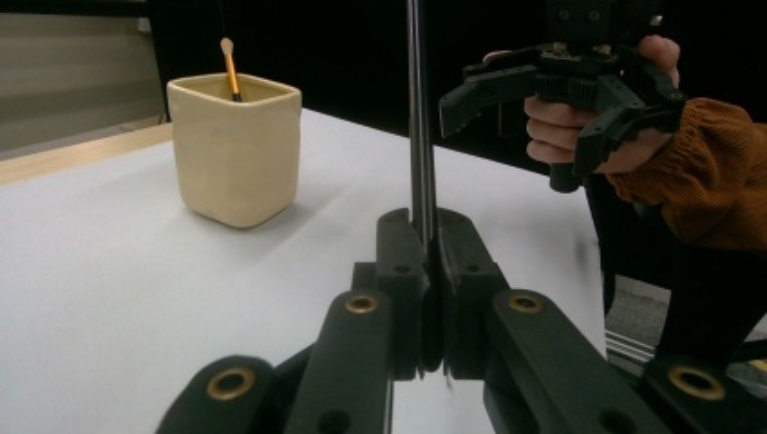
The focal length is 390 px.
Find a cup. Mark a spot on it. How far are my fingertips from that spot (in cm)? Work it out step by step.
Where the fingertips would meet: pixel (417, 243), depth ≈ 11.4 cm
Cup: pixel (236, 150), depth ≈ 29.6 cm
Ahead = object depth − fingertip depth = 29.6 − 11.4 = 18.2 cm
Right of the fingertips ≈ -12.1 cm
Down from the fingertips ≈ -5.8 cm
Distance = √(ahead² + right² + down²) = √(18.2² + (-12.1)² + (-5.8)²) = 22.6 cm
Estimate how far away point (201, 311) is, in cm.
25.1
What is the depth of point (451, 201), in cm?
44.8
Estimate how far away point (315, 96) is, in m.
1.101
